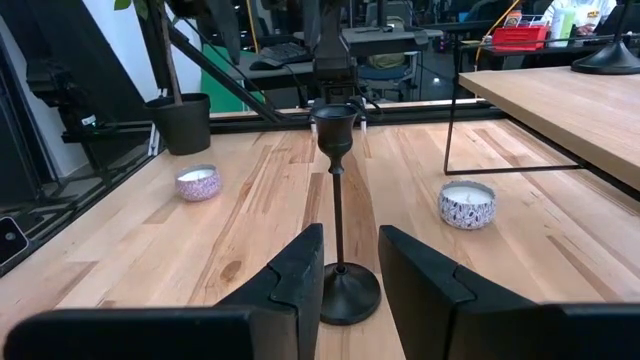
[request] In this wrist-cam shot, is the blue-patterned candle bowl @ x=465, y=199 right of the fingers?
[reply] yes
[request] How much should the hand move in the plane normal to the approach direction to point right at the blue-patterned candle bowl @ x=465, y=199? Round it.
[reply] right by 0.15 m / down by 0.09 m
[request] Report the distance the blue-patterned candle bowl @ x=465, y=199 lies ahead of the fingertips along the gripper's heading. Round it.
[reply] 0.24 m
